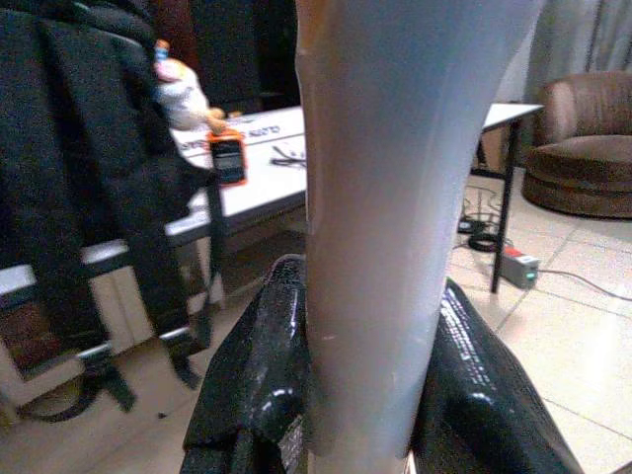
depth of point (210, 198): 0.51 metres
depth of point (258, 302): 0.07 metres
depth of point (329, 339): 0.06 metres
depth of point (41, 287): 0.37 metres
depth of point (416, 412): 0.07 metres
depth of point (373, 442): 0.07 metres
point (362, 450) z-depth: 0.07 metres
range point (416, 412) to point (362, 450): 0.01 metres
